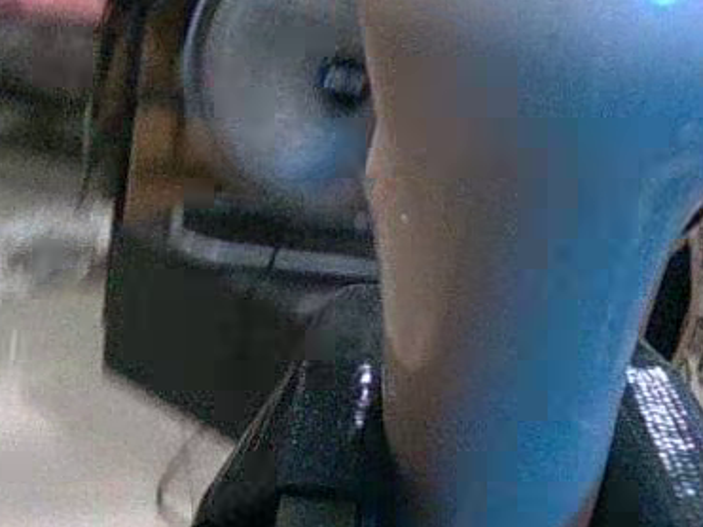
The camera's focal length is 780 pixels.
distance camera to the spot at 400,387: 2.4 in
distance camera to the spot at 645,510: 2.3 in
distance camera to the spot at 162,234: 44.3 in
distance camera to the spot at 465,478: 2.3 in
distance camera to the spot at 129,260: 44.0 in
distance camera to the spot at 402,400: 2.4 in
